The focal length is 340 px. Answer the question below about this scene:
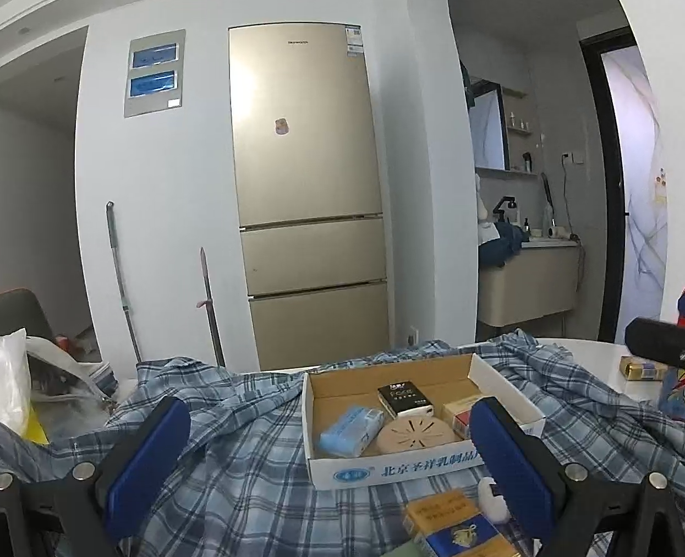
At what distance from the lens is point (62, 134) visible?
2524mm

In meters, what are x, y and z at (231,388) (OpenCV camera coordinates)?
(-0.163, 0.161, 0.463)

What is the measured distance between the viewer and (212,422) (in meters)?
0.337

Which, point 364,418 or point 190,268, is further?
point 190,268

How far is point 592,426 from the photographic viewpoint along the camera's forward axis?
0.929ft

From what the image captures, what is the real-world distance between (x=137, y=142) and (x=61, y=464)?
1.686 meters

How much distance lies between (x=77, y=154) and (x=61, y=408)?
1.689 m

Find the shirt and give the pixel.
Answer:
[242, 513]

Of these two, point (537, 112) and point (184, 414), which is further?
point (537, 112)

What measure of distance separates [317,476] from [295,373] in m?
0.264

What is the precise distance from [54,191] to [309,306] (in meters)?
3.270

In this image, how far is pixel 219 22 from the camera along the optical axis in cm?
138.9

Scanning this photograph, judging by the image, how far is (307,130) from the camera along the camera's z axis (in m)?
1.133

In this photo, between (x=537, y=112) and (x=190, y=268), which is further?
(x=537, y=112)

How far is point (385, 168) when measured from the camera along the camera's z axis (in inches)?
69.64

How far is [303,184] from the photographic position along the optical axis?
116.4 centimetres

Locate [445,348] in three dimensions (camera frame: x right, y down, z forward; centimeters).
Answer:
(18.8, 12.4, 58.6)

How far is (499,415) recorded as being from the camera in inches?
3.56
